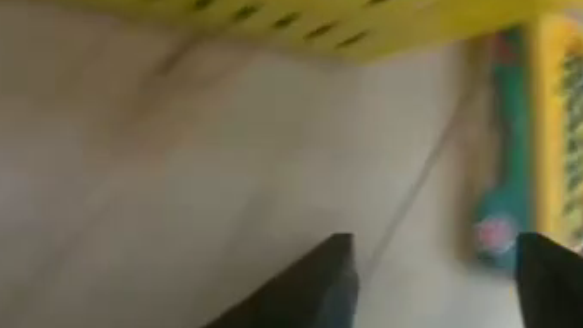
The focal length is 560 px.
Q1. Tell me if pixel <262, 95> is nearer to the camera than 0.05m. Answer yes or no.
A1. no

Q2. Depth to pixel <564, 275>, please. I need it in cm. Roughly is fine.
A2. It's about 8cm away.

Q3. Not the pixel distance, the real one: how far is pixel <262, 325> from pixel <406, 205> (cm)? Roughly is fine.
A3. Just about 5cm.

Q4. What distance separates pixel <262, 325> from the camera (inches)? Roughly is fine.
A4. That's 3in.

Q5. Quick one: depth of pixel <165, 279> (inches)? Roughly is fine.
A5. Somewhere near 4in.

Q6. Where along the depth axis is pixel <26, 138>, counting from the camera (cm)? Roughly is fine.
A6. 9cm, roughly.

